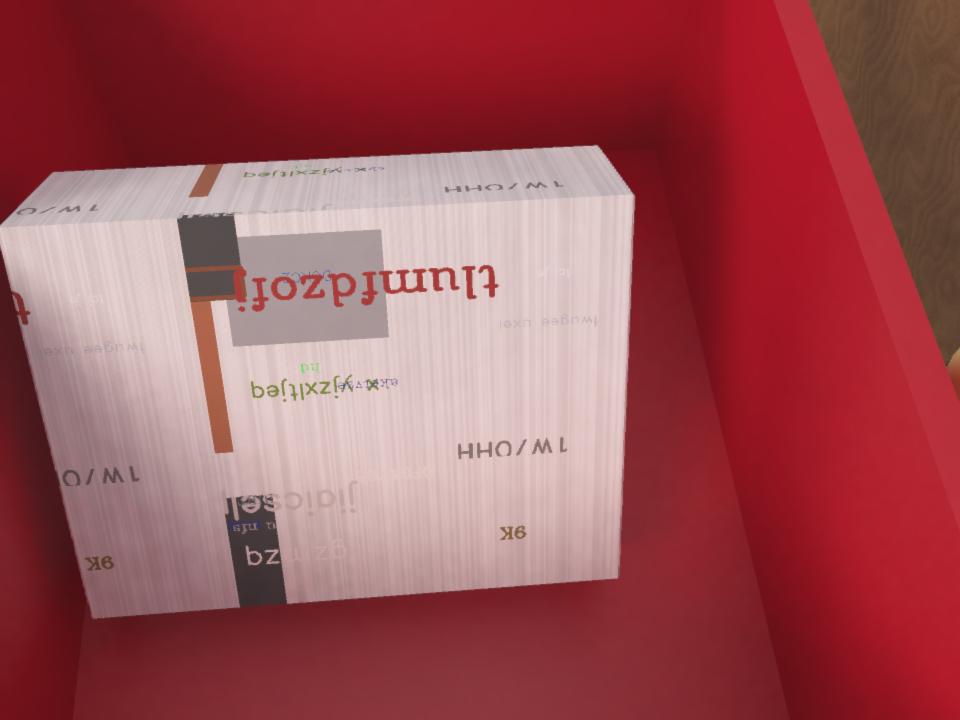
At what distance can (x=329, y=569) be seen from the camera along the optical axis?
0.387 metres

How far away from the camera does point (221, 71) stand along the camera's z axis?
490mm

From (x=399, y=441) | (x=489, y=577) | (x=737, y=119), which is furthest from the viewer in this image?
(x=737, y=119)

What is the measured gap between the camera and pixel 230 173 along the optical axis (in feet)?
1.204

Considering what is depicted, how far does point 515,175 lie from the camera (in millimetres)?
355

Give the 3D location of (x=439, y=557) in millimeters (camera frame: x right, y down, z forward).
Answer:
(-15, 74, 389)

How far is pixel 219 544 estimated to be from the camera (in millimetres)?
378

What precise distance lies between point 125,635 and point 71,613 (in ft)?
0.077

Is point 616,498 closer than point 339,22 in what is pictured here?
Yes

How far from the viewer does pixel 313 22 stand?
0.471 meters

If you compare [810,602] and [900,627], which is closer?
[900,627]

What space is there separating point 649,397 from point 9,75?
29.4 centimetres

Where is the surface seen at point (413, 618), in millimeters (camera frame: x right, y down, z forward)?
(-27, 105, 423)

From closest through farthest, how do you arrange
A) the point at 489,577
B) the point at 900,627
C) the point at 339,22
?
the point at 900,627 → the point at 489,577 → the point at 339,22

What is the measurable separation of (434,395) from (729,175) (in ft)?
0.556

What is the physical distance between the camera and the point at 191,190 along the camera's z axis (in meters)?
0.350

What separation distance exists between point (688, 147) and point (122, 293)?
0.921 feet

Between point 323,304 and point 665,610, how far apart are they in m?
0.195

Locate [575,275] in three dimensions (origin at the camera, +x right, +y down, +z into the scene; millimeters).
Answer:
(31, -28, 344)

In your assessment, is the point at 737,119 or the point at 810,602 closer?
the point at 810,602

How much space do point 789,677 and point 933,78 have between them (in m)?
0.606

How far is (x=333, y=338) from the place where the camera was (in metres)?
0.346

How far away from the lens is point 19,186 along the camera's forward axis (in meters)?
0.378
